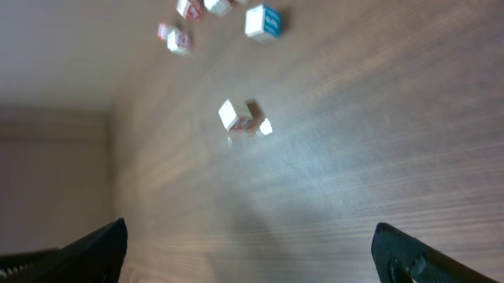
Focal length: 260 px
gripper advance to level with the cube seen at (263, 22): 26 cm
horizontal and vertical gripper correction for the cube seen at (263, 22): 1 cm right / 7 cm up
